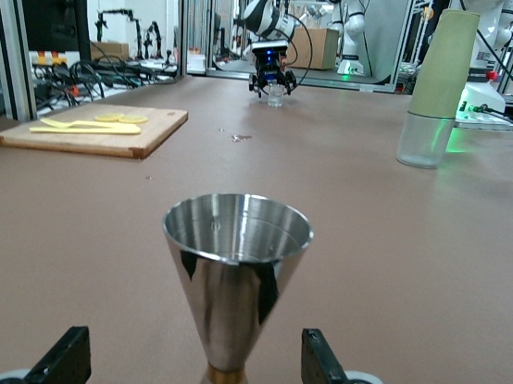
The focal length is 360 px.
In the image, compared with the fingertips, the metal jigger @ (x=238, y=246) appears higher.
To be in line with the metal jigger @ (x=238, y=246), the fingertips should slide 17 millimeters right.
